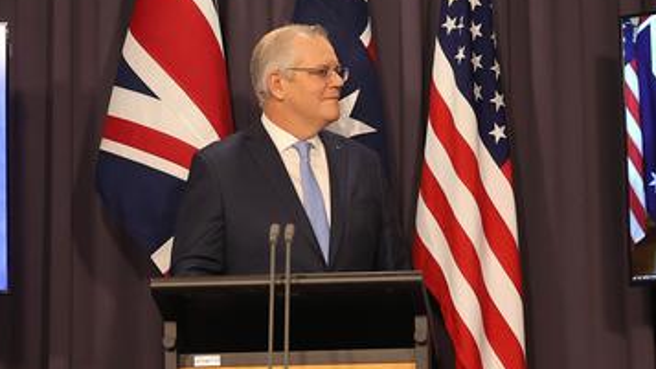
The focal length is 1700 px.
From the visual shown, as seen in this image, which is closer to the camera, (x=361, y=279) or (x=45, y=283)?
(x=361, y=279)

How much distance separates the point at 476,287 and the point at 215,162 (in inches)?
49.5

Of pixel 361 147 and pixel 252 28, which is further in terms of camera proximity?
pixel 252 28

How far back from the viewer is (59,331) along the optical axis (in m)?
6.14

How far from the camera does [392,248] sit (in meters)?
5.11

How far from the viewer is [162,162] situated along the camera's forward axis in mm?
5934

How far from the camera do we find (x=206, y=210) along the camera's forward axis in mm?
4921

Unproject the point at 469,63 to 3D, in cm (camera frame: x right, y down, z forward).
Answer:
(50, -43, 601)

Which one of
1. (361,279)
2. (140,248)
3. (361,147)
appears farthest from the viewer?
(140,248)

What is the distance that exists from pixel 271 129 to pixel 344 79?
63 cm

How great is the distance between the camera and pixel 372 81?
604 cm

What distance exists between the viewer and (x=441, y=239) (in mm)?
5865

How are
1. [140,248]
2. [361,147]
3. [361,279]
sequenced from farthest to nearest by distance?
[140,248] → [361,147] → [361,279]

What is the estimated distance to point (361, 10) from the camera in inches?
241

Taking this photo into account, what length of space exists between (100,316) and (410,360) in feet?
7.19

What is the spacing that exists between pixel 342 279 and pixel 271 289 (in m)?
0.25

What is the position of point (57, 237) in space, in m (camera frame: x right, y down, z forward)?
(-0.98, 0.19, 6.17)

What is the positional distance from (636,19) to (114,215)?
192 cm

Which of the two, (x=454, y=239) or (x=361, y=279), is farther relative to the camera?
(x=454, y=239)

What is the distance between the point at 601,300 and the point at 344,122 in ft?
3.70

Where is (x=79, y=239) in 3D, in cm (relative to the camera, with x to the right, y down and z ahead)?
(-90, 20, 620)

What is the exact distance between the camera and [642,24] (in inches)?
225

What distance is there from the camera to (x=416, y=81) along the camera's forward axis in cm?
623
